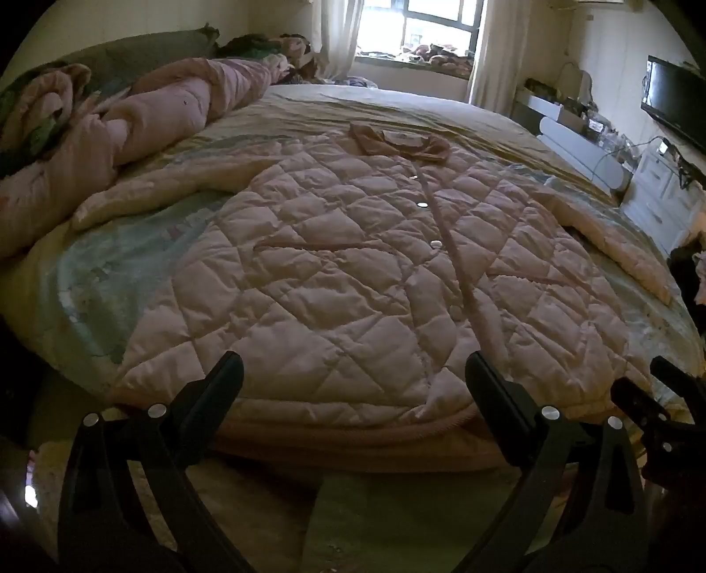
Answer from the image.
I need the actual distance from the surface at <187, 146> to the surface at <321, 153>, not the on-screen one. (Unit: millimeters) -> 475 mm
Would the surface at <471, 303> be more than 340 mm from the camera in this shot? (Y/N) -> N
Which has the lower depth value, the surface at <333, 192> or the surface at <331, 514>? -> the surface at <331, 514>
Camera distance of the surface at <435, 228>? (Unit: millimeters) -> 315 mm
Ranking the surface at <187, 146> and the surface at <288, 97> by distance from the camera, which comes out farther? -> the surface at <288, 97>
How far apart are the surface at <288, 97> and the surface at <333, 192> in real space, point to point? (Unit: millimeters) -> 1091 mm
